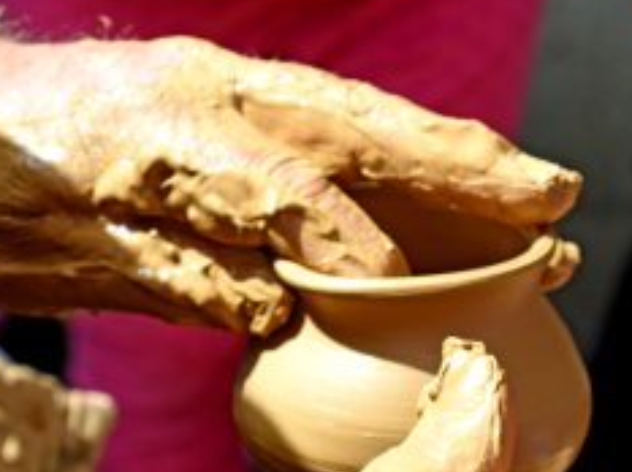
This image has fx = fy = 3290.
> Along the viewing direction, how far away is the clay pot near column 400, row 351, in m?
0.970 m.
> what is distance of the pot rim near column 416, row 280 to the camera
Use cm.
95.9 cm.
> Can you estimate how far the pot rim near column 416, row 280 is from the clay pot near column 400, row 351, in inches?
0.9 in.
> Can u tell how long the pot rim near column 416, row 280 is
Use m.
0.081 m.
